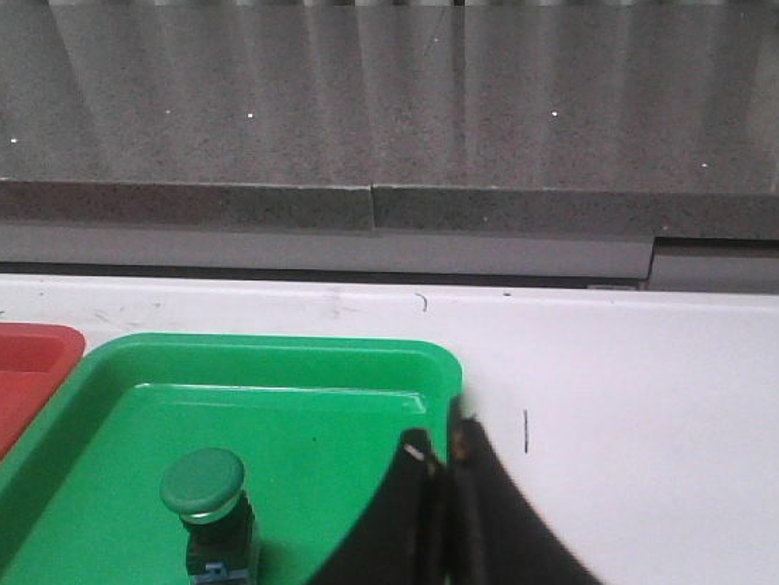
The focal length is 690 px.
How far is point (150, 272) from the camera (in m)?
0.62
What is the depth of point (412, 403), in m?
0.47
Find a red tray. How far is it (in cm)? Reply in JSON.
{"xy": [30, 358], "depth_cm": 50.2}
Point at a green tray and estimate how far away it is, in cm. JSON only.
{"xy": [83, 542], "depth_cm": 38.0}
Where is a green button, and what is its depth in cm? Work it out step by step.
Location: (204, 481)
Edge pixels: (162, 482), (242, 482)
Apparent size = 242 - 162 = 80 px
Real size ≈ 3.6 cm
Distance = focal length · real size / apparent size = 690 · 3.6 / 80 = 31.1 cm
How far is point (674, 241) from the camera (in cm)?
56.0
